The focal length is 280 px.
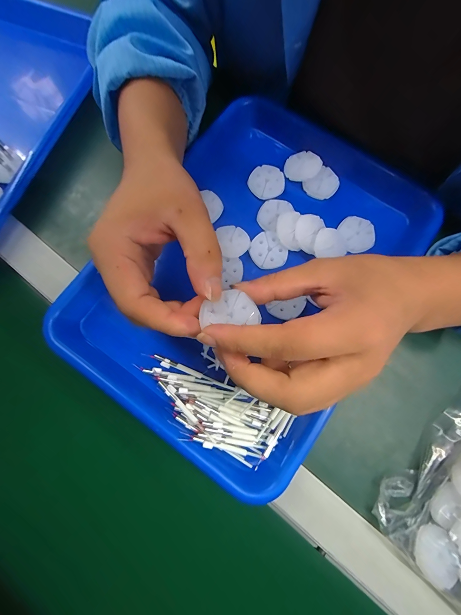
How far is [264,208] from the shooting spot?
0.943 feet

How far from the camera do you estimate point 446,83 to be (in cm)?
25.2

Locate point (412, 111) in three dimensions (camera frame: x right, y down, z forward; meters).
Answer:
(0.177, -0.191, 0.269)

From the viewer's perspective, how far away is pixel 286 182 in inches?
11.55

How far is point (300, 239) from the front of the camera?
26.7 cm

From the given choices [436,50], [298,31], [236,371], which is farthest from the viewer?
[436,50]

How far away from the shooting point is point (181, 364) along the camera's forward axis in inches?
9.99

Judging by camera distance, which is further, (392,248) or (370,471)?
(392,248)

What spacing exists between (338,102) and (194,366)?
12.06 inches

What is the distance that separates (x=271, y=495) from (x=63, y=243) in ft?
1.002

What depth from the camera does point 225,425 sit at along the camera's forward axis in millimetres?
230

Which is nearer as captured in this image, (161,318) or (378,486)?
(161,318)

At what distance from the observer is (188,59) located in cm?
24.2

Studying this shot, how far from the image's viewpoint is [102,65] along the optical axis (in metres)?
0.224

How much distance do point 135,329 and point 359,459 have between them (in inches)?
9.53

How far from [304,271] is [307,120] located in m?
0.222

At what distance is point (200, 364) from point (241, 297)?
0.327ft

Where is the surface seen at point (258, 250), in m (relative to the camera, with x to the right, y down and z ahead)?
(0.028, -0.057, 0.276)

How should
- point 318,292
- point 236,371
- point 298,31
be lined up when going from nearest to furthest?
point 236,371 < point 318,292 < point 298,31

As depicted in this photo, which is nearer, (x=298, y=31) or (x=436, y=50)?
(x=298, y=31)

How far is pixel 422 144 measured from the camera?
10.67 inches

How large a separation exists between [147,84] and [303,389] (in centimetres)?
26.2

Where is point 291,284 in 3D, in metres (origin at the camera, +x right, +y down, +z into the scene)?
(0.040, -0.015, 0.182)
